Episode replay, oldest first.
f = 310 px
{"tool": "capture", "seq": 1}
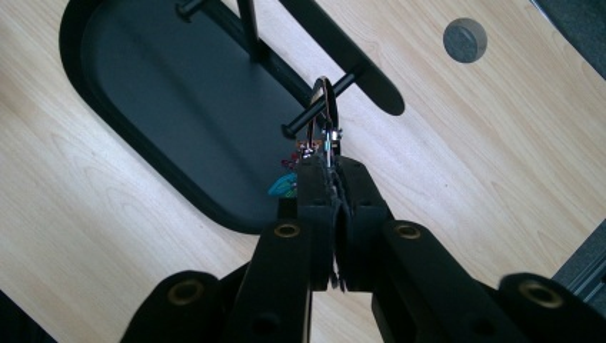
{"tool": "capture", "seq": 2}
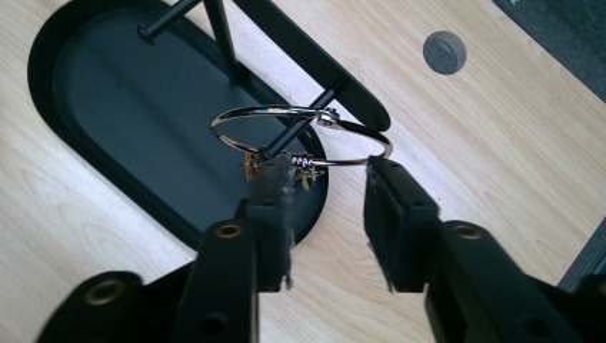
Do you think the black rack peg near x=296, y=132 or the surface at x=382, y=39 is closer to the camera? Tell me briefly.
It looks like the black rack peg near x=296, y=132 is nearer.

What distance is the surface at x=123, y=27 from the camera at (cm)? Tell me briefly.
Somewhere near 30 centimetres.

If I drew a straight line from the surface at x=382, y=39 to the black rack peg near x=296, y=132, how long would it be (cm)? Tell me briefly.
Just about 28 centimetres.

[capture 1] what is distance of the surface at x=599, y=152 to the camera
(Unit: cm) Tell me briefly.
Somewhere near 35 centimetres.

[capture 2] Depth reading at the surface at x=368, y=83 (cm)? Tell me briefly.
33 centimetres.

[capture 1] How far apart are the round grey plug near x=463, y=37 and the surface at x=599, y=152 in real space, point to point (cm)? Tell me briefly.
Roughly 20 centimetres in a straight line.

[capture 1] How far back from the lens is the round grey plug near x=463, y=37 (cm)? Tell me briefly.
34 centimetres.

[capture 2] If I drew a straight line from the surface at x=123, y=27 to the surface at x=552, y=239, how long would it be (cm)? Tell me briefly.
50 centimetres or so.

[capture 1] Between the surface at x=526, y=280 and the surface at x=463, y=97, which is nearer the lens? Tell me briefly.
The surface at x=526, y=280 is closer to the camera.

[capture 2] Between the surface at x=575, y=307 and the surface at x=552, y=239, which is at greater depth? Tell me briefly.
It's the surface at x=552, y=239.

